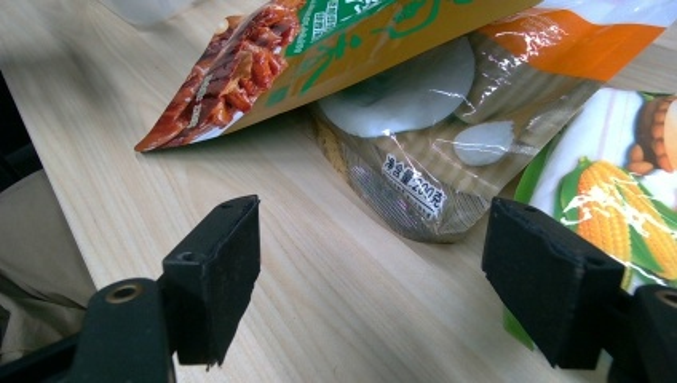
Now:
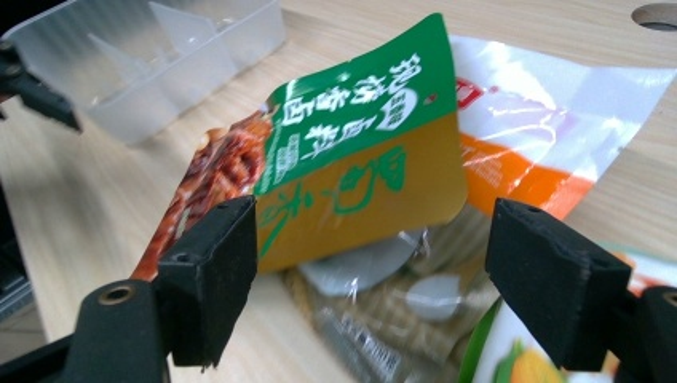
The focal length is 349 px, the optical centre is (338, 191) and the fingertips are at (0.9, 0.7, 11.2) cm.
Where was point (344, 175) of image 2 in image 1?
[400, 11]
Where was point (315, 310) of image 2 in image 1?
[349, 166]
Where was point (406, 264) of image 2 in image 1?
[454, 112]
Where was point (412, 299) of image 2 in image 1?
[460, 144]
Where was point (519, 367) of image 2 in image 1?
[587, 177]
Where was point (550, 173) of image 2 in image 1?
[612, 28]
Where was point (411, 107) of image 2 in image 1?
out of view
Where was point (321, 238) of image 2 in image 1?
[375, 61]
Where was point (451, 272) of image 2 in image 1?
[502, 119]
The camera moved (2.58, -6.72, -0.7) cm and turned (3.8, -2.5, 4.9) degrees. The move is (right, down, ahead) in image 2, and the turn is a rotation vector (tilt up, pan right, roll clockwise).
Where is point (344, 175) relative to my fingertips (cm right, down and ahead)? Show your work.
In image 1: (400, 11)
Lens distortion: small
With the camera's turn undone = (400, 11) rotated by (-3.8, 2.5, -4.9) degrees = (399, 33)
Parallax in y = 33 - 175 = -142 px
Pixels from centre = 33 - 191 = -158 px
Depth = (focal length * move down - pixels from centre * move ahead) / parallax = (349 * (-6.72) - (-158) * (-0.7)) / (-142) = (-2345.28 - 110.6) / (-142) = -2455.88 / (-142) = 17.3 cm
Right of the camera = (x - centre x) * depth / focal length = (344 - 338) * 17.3 / 349 = 0.3 cm
Down from the camera = (y - centre y) * depth / focal length = (175 - 191) * 17.3 / 349 = -0.8 cm
Offset = (right, down, depth) - fingertips = (0.3, -0.8, 17.3) - (0.9, 0.7, 11.2) = (-0.6, -1.5, 6.1) cm
Between the fingers? no
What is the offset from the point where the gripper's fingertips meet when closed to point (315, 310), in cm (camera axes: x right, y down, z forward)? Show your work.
In image 1: (349, 166)
Lens distortion: small
With the camera's turn undone = (349, 166) rotated by (-3.8, 2.5, -4.9) degrees = (363, 188)
Parallax in y = 188 - 310 = -122 px
Pixels from centre = 188 - 191 = -3 px
Depth = (focal length * move down - pixels from centre * move ahead) / parallax = (349 * (-6.72) - (-3) * (-0.7)) / (-122) = (-2345.28 - 2.1) / (-122) = -2347.38 / (-122) = 19.2 cm
Right of the camera = (x - centre x) * depth / focal length = (315 - 338) * 19.2 / 349 = -1.3 cm
Down from the camera = (y - centre y) * depth / focal length = (310 - 191) * 19.2 / 349 = 6.5 cm
Offset = (right, down, depth) - fingertips = (-1.3, 6.5, 19.2) - (0.9, 0.7, 11.2) = (-2.2, 5.8, 8.0) cm
Between the fingers? no
